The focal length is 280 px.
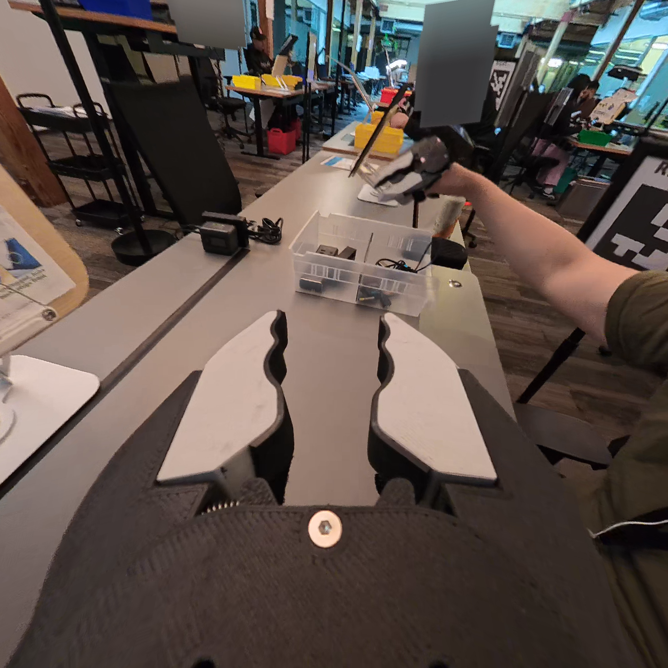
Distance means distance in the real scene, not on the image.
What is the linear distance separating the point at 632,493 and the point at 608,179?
522.2 cm

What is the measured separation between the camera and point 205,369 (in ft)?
0.302

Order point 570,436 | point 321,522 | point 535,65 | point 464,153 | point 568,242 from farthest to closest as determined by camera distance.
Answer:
point 535,65 > point 570,436 > point 464,153 > point 568,242 > point 321,522

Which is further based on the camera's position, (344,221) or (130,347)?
(344,221)

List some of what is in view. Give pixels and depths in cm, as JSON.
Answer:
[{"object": "table", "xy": [253, 289], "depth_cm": 59.2}]

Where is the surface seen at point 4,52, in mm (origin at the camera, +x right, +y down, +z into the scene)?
(-3498, -2988, 2977)

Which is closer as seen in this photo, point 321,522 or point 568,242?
point 321,522

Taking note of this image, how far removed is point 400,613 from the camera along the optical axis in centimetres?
4.1

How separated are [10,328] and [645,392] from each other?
2.299m

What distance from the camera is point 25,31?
3101 millimetres

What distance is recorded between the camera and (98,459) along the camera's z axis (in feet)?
1.062

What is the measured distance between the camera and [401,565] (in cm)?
4.6

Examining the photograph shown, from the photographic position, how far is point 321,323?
538 mm

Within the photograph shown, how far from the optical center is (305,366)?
1.495 ft

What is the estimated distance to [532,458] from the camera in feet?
0.215

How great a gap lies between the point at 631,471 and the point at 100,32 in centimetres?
286.4

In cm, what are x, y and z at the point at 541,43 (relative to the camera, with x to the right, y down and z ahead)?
(359.4, -501.9, 484.5)

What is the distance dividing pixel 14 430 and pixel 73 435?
6.4cm
